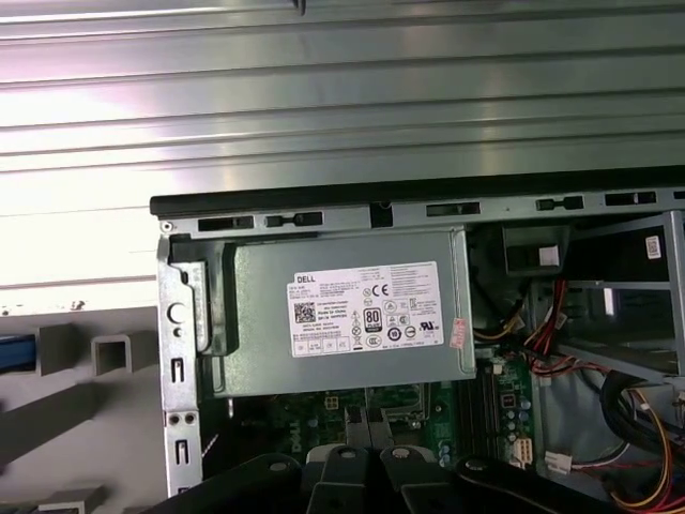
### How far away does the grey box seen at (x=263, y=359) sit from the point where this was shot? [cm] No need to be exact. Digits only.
21

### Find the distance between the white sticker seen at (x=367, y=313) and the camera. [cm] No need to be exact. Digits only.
22

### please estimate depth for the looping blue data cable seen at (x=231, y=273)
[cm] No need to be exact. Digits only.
not in the image

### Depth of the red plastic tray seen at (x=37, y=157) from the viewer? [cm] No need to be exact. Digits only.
not in view

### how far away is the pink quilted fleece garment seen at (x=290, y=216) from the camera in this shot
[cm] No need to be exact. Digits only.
no pink quilted fleece garment in view

